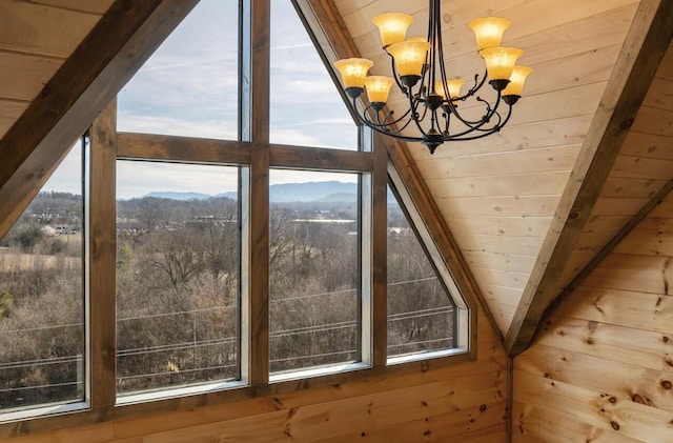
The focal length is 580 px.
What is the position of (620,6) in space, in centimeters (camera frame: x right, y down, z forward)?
(96, -73, 198)

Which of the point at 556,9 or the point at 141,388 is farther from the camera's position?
the point at 141,388

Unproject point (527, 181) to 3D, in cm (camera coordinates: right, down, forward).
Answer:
(90, -19, 275)

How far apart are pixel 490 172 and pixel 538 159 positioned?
0.29m

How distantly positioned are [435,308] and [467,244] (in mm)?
473

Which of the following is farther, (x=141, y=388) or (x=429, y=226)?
(x=429, y=226)

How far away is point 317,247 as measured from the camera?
3113mm

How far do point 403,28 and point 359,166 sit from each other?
1.47m

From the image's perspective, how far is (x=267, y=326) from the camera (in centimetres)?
286

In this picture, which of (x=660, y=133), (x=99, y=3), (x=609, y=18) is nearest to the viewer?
(x=99, y=3)

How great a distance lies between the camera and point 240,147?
109 inches

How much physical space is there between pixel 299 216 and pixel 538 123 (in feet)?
4.12

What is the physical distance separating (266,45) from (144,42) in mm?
1364

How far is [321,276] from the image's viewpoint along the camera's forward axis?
3137 millimetres

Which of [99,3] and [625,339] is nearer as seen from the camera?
[99,3]

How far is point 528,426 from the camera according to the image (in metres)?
3.65

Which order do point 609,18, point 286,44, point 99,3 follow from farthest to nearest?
point 286,44 → point 609,18 → point 99,3

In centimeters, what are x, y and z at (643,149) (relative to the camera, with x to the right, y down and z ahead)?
(132, -31, 251)

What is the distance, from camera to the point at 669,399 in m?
2.92

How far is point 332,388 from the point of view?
3.07m

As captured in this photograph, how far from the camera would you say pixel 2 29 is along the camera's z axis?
1.25 m

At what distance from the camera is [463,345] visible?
362 cm

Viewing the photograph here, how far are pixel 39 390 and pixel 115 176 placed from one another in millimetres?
950
